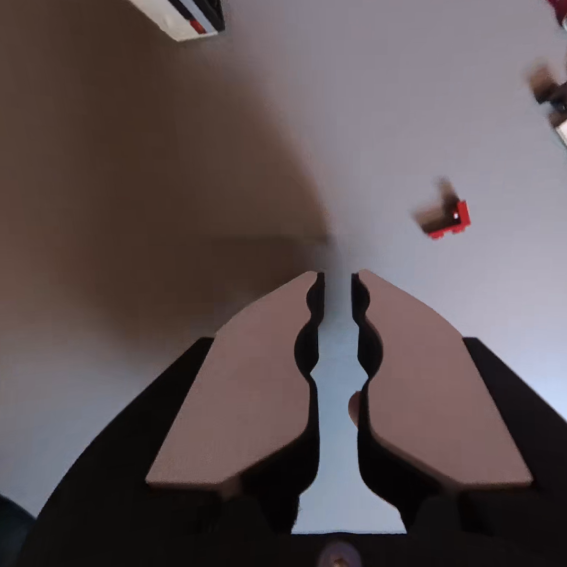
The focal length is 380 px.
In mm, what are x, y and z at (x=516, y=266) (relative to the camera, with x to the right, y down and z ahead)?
(95, -7, 141)

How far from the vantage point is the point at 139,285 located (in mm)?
176

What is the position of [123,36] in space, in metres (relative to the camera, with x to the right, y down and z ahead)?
(-0.056, -0.090, 0.154)

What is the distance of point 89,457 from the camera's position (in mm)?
72

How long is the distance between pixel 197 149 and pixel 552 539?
0.519 ft

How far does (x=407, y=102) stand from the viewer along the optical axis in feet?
0.452

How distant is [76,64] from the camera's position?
16.0 centimetres

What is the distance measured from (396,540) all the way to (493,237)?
0.414 feet

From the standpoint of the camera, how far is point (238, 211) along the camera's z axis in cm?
16.0

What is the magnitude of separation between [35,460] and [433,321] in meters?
0.212

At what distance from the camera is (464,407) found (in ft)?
0.232

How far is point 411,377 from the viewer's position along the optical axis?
0.080 meters

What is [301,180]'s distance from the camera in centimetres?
15.2

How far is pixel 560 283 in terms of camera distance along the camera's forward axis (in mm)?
139

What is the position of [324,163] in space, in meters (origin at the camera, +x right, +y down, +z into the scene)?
(0.018, -0.046, 0.149)
